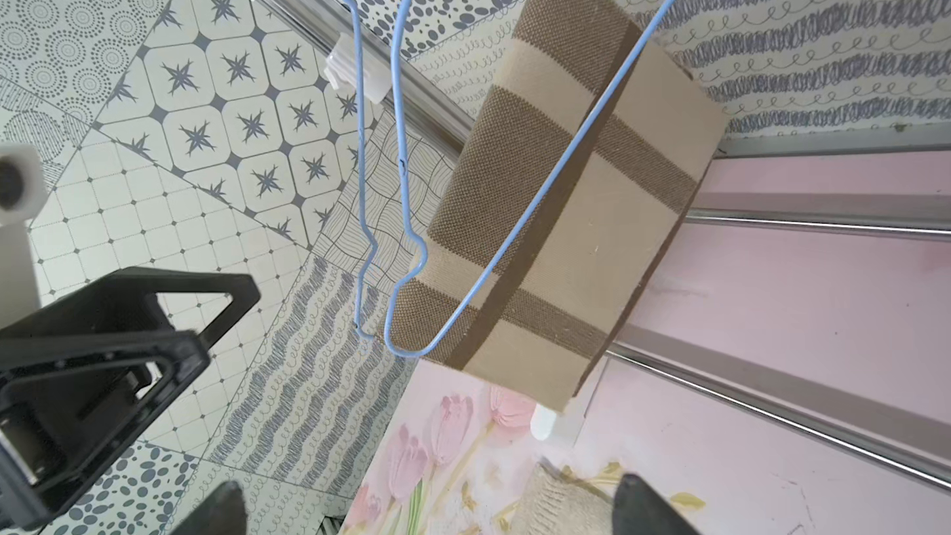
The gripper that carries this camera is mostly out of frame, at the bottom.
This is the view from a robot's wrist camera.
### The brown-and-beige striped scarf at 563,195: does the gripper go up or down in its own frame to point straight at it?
down

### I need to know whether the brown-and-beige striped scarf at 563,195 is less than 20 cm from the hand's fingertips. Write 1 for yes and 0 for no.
0

